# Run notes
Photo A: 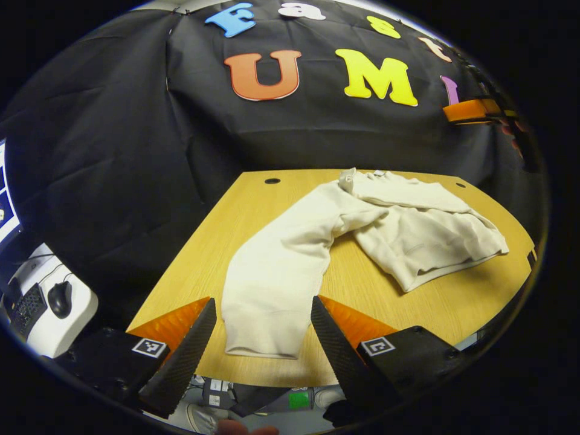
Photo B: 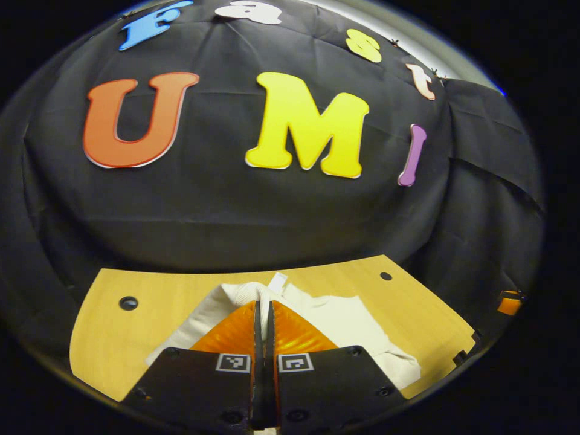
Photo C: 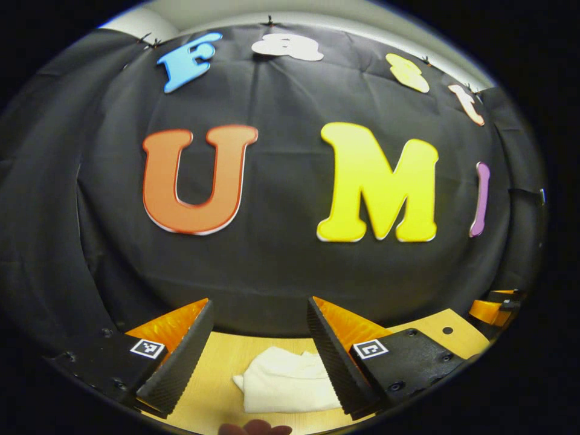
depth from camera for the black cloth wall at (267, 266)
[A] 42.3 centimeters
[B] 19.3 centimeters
[A]
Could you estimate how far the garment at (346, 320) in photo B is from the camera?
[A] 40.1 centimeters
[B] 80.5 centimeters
[A]
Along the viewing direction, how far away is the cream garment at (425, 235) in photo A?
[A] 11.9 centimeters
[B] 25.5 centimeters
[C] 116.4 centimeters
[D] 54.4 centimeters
[B]
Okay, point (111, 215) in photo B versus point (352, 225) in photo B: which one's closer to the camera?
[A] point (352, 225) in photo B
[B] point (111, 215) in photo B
[B]
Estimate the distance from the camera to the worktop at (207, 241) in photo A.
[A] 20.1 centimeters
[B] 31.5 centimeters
[B]
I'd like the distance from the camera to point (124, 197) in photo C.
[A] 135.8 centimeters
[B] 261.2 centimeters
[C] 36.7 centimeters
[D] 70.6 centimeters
[C]
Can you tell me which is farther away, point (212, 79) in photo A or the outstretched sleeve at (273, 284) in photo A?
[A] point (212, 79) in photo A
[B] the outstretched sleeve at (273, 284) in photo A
[A]
